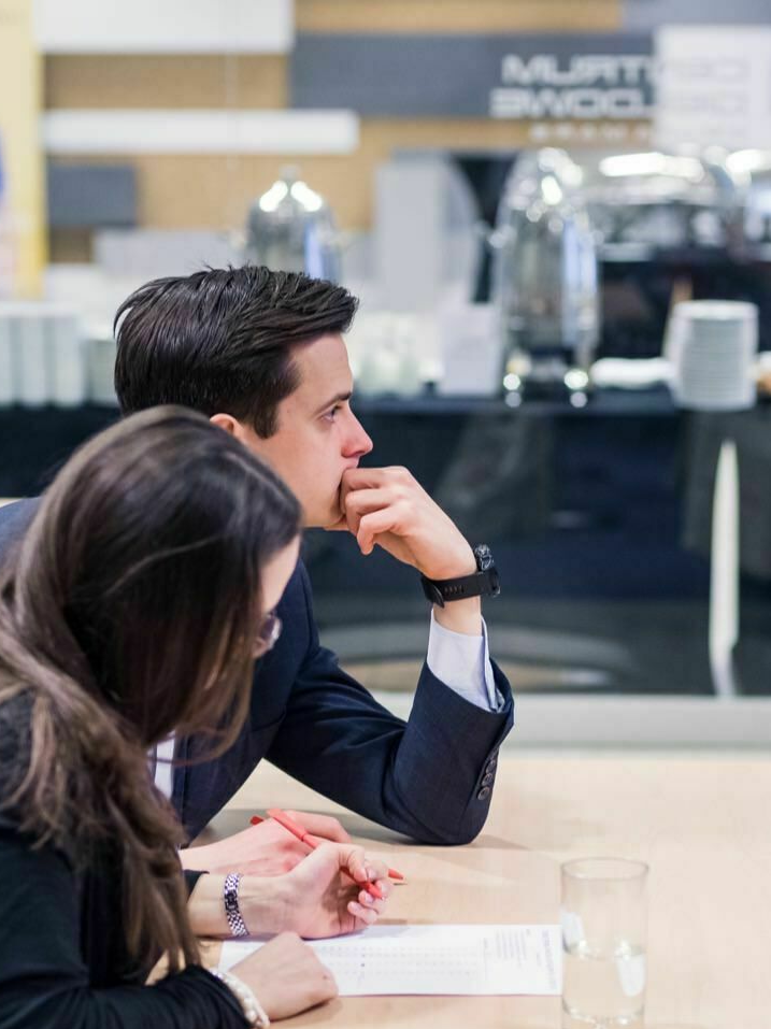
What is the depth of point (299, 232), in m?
5.543
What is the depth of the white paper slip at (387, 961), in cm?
186.0
